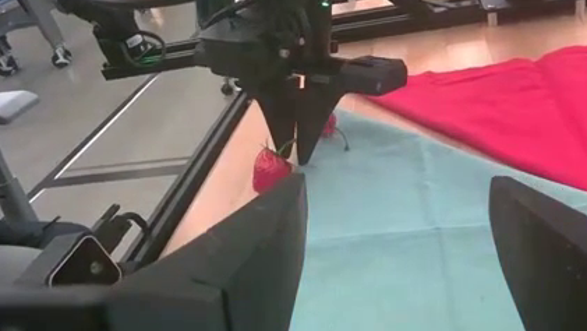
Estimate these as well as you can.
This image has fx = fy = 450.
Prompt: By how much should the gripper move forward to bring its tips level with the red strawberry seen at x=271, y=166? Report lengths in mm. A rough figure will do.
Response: 241

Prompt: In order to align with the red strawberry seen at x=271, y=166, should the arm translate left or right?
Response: left

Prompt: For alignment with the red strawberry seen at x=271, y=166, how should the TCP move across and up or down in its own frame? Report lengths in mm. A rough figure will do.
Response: 85 left and 108 down

